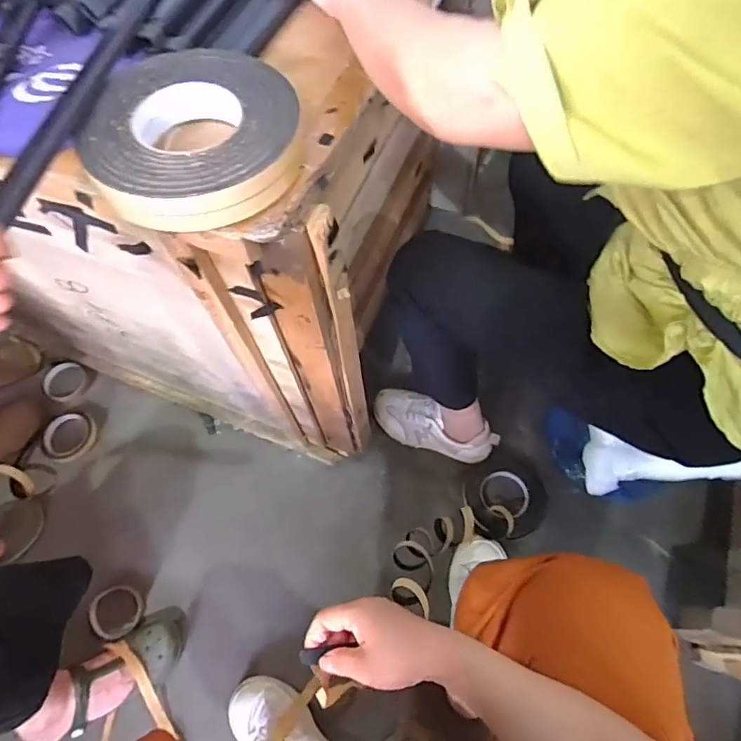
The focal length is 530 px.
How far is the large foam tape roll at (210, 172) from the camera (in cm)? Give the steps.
Edge pixels: (76, 143), (300, 143)
Real span ≈ 16.6 cm
Span in the image = 300 - 76 = 224 px
Distance = focal length · real span / span in the image = 530 · 16.6 / 224 = 39.3 cm
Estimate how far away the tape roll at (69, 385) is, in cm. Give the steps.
Edge pixels: (41, 383), (90, 383)
Real span ≈ 9.7 cm
Span in the image = 90 - 41 = 49 px
Distance = focal length · real span / span in the image = 530 · 9.7 / 49 = 104.9 cm
